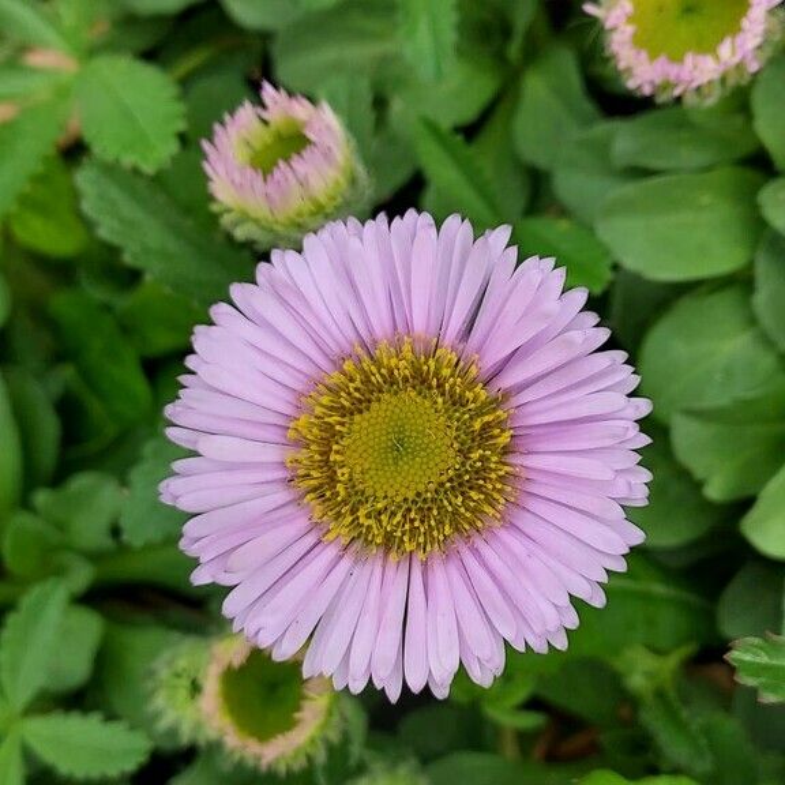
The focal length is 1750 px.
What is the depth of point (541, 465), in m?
0.136
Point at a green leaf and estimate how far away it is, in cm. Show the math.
Location: (158, 235)
Opposite edges: (78, 175), (228, 285)
Span in the image = √((228 - 78)² + (285 - 175)²) = 186 px
Physical span ≈ 1.7 cm
Depth = focal length × physical span / span in the image = 1750 × 1.7 / 186 = 16.0 cm
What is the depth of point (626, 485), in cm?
12.9
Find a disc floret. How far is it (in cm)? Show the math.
Location: (404, 450)
Opposite edges: (292, 455), (507, 444)
Span in the image = √((507 - 292)² + (455 - 444)²) = 215 px
Physical span ≈ 1.8 cm
Depth = focal length × physical span / span in the image = 1750 × 1.8 / 215 = 14.7 cm
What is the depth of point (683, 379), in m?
0.162
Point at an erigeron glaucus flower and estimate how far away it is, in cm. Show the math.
Location: (408, 453)
Opposite edges: (256, 269), (563, 645)
Span in the image = √((563 - 256)² + (645 - 269)²) = 485 px
Physical span ≈ 3.8 cm
Depth = focal length × physical span / span in the image = 1750 × 3.8 / 485 = 13.7 cm
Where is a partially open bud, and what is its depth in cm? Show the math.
Location: (282, 169)
Opposite edges: (210, 180), (359, 158)
Span in the image = √((359 - 210)² + (180 - 158)²) = 151 px
Physical span ≈ 1.3 cm
Depth = focal length × physical span / span in the image = 1750 × 1.3 / 151 = 15.1 cm
